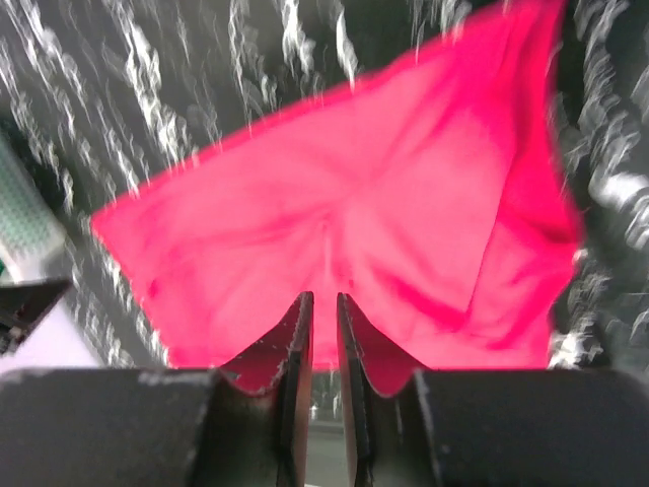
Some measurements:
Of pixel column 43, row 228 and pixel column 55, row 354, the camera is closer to pixel column 43, row 228.
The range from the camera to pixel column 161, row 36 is 0.425 m.
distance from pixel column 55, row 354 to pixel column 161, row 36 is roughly 0.714 m
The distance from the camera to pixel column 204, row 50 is 0.409 m.
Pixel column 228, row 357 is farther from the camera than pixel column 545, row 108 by 0.308 m.
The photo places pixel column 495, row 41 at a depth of 0.292 m.
